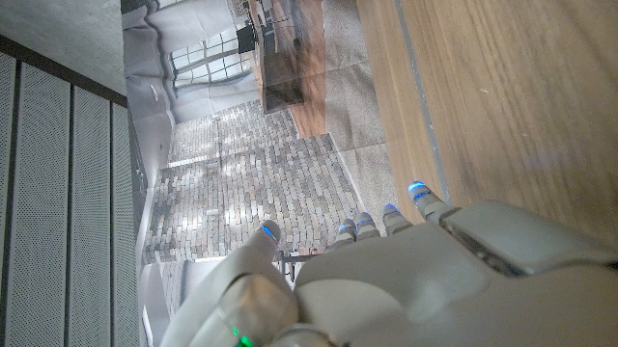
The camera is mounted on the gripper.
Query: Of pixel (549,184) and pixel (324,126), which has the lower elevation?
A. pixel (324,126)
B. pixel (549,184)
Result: B
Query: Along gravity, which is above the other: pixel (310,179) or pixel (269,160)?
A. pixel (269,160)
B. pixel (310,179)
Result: A
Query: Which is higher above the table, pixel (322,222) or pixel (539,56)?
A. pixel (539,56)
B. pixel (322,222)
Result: B
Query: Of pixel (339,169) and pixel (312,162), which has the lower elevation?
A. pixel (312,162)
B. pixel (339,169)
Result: B
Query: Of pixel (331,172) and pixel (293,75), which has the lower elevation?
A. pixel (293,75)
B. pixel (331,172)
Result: B
